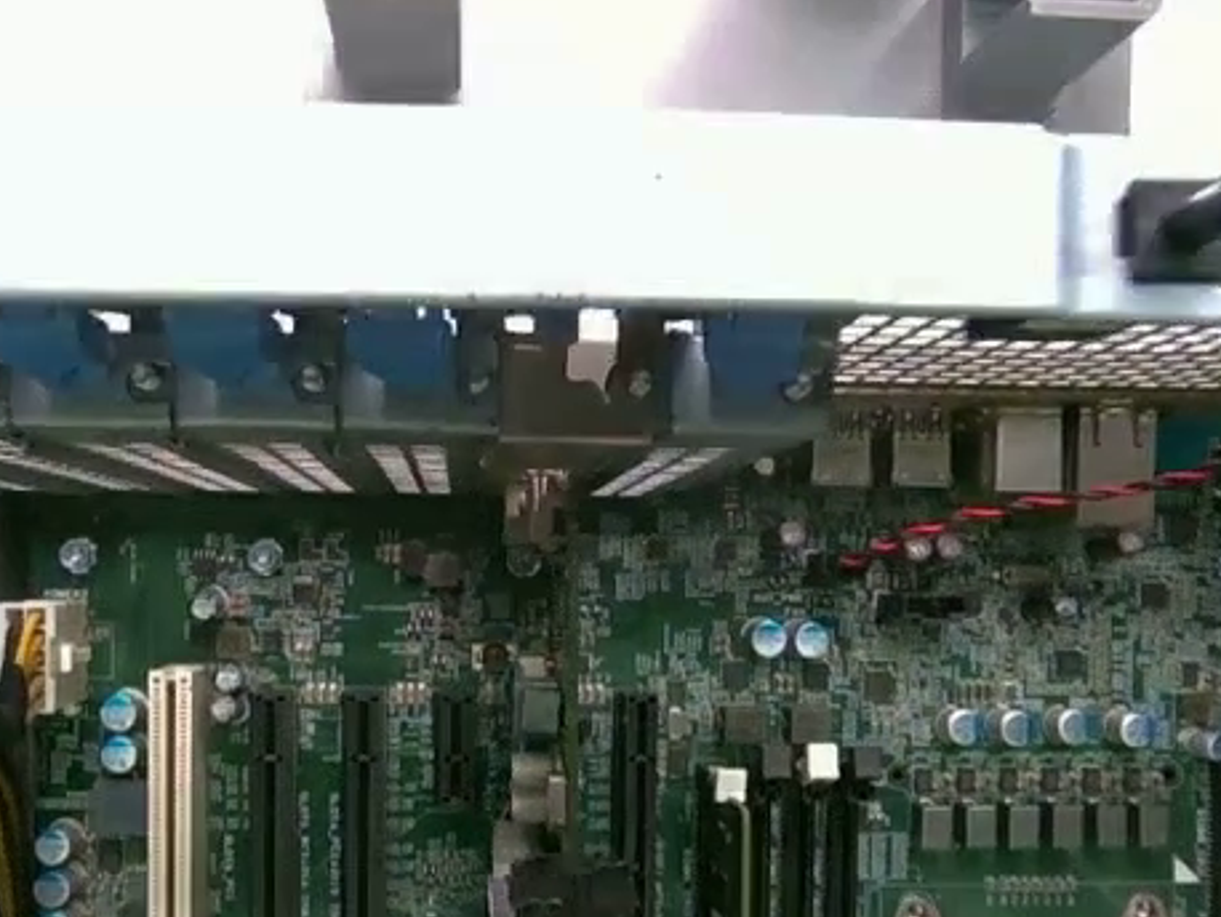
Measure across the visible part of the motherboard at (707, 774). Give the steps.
Real size ~ 27.6 cm
Edges: (36, 760), (1211, 785)
Size in pixels = sqrt((1211 - 36)**2 + (785 - 760)**2) = 1175 px
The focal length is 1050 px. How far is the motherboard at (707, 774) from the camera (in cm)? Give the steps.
Distance from the camera = focal length * real size / size in pixels = 1050 * 27.6 / 1175 = 24.7 cm
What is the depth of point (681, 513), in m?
0.24
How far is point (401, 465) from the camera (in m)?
0.17
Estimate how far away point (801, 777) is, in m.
0.23
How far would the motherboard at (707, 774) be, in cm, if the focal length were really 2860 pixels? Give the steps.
Distance from the camera = focal length * real size / size in pixels = 2860 * 27.6 / 1175 = 67.2 cm
